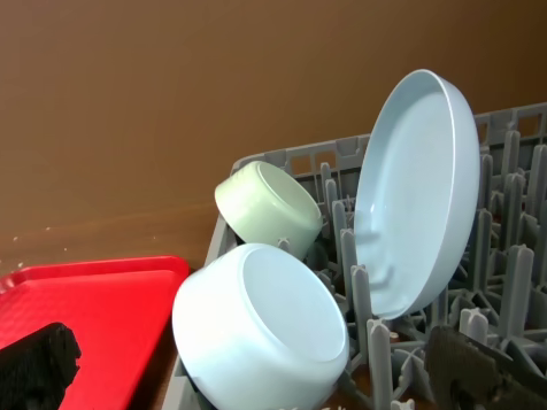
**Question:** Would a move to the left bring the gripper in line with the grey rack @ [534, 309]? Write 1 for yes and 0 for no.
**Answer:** 0

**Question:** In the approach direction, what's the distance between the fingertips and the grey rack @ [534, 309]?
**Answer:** approx. 15.6 centimeters

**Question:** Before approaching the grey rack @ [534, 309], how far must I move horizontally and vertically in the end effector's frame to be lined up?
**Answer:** right: 21.9 centimeters and down: 12.0 centimeters

